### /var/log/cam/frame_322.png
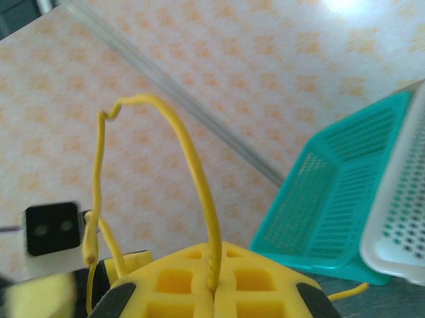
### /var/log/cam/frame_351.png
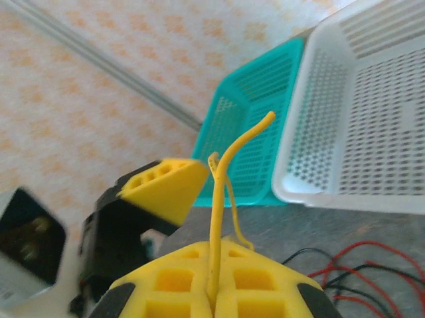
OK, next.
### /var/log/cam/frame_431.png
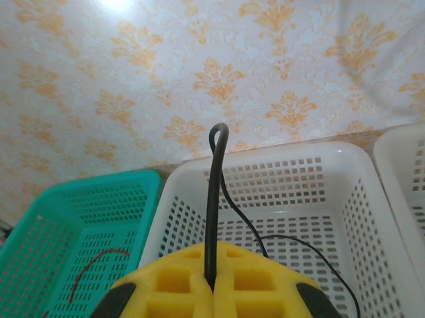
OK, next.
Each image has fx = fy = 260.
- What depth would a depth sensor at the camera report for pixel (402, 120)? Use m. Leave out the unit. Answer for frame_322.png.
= 0.401
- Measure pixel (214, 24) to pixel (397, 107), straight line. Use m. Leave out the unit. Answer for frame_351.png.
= 0.385
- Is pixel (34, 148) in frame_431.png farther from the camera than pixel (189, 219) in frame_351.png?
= No
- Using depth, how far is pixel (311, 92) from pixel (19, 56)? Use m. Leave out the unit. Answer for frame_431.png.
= 0.333
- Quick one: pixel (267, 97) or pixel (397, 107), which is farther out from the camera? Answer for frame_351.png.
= pixel (267, 97)
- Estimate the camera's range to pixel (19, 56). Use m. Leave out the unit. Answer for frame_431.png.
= 0.293
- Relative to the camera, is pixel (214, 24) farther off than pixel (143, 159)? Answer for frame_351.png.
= No
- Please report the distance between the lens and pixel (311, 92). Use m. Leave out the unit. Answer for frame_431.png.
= 0.289
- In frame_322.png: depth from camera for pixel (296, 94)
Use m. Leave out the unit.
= 0.609
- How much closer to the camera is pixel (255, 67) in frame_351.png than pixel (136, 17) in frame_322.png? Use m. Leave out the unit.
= 0.119
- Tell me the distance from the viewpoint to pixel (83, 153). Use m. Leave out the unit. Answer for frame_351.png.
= 0.720
